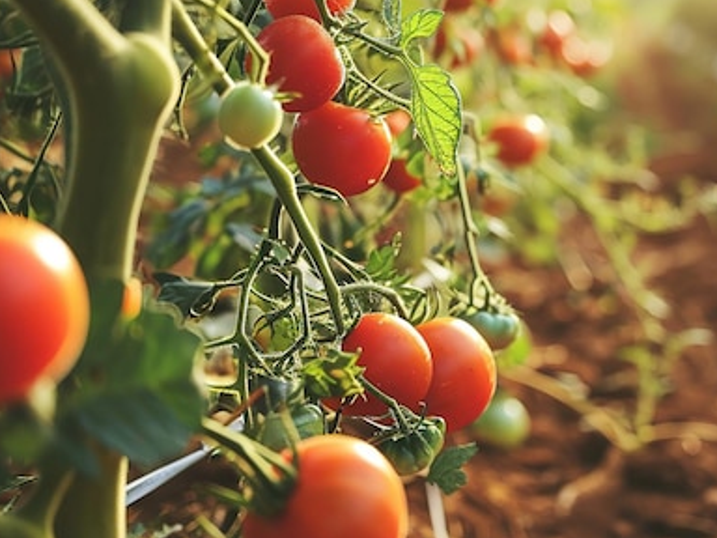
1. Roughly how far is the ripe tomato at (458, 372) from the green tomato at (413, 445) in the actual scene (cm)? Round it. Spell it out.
Six centimetres.
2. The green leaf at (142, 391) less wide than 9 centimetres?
Yes.
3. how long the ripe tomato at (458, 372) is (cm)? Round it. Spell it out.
Six centimetres.
